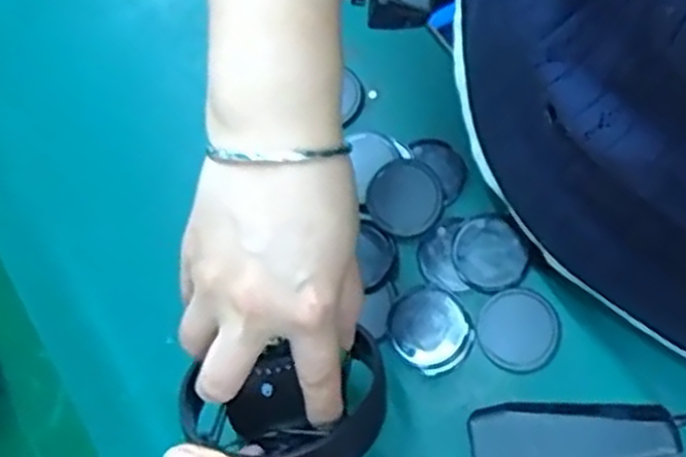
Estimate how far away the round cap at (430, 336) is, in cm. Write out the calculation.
Endpoints: (430, 286), (430, 376)
Physical size: about 5.7 cm
Apparent size = 376 - 286 = 90 px
Focal length: about 780 px
Distance from the camera = focal length * physical size / apparent size = 780 * 5.7 / 90 = 49.4 cm
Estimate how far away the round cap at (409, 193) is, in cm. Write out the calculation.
Endpoints: (403, 158), (403, 238)
Physical size: about 5.4 cm
Apparent size = 238 - 158 = 80 px
Distance from the camera = focal length * physical size / apparent size = 780 * 5.4 / 80 = 52.6 cm
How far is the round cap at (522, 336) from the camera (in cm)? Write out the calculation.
Endpoints: (474, 327), (560, 327)
Physical size: about 5.4 cm
Apparent size = 560 - 474 = 86 px
Distance from the camera = focal length * physical size / apparent size = 780 * 5.4 / 86 = 49.0 cm
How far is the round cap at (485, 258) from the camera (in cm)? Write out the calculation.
Endpoints: (450, 253), (529, 253)
Physical size: about 5.1 cm
Apparent size = 529 - 450 = 79 px
Distance from the camera = focal length * physical size / apparent size = 780 * 5.1 / 79 = 50.4 cm
